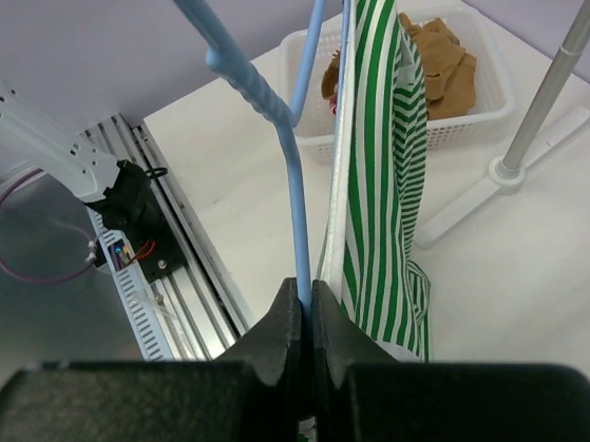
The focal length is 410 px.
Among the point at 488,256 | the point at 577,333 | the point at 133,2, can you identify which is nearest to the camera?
the point at 577,333

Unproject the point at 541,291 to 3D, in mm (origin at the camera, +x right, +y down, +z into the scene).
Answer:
(339, 97, 547)

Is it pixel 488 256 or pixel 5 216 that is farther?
pixel 5 216

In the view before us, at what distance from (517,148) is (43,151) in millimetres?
617

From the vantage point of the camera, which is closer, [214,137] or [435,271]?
[435,271]

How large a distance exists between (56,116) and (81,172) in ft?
1.151

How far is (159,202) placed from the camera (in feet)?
2.411

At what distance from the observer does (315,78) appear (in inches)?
31.94

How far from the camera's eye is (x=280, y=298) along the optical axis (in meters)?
0.121

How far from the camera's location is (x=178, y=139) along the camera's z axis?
2.670 ft

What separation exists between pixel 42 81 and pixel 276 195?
46.8cm

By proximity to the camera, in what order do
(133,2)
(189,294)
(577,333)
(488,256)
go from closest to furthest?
1. (577,333)
2. (488,256)
3. (189,294)
4. (133,2)

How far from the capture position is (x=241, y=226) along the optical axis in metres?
0.686

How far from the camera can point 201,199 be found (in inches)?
28.76

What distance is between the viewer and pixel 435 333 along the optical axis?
1.787 feet

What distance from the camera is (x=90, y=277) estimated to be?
69.0 cm

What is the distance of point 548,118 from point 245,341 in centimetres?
76.8

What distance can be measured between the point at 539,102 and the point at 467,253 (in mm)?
222

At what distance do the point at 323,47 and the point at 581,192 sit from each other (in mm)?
495

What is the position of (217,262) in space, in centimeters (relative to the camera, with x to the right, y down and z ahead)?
(-12.2, 6.6, 66.3)

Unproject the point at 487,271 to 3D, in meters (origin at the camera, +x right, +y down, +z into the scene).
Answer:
(0.274, 0.072, 0.574)

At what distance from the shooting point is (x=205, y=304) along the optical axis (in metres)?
0.629
